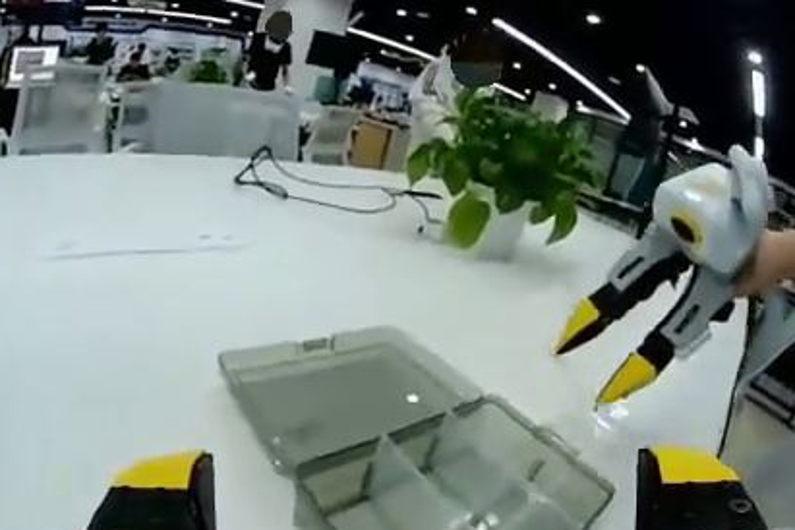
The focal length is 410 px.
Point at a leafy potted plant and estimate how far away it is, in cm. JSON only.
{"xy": [513, 167], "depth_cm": 64.7}
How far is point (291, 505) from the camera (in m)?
0.200
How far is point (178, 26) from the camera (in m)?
4.356
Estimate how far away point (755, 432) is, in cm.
170.9
